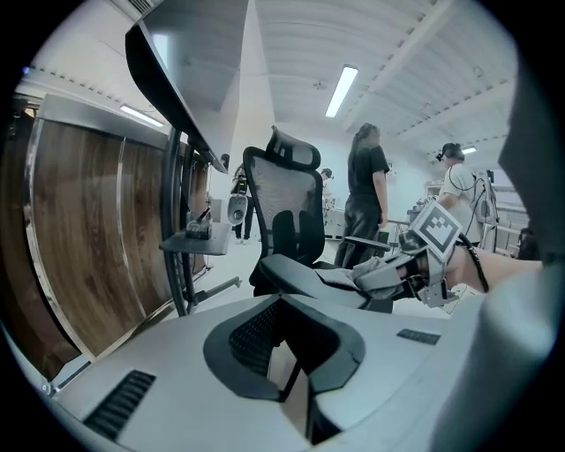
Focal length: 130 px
Operator: Give me the depth of the spot at <376, 203>. Report lengths in cm. Roughly is fine.
Robot: 87
Operator: The spot at <357, 174> and the spot at <241, 232>: which is further from the camera?
Robot: spot at <241, 232>
Operator: I want to know how far the spot at <375, 213> is from the camera. Report lengths in cm. Roughly is fine.
Robot: 87
Operator: what depth is the spot at <384, 191> at
Report lengths in cm. Roughly is fine.
Robot: 82
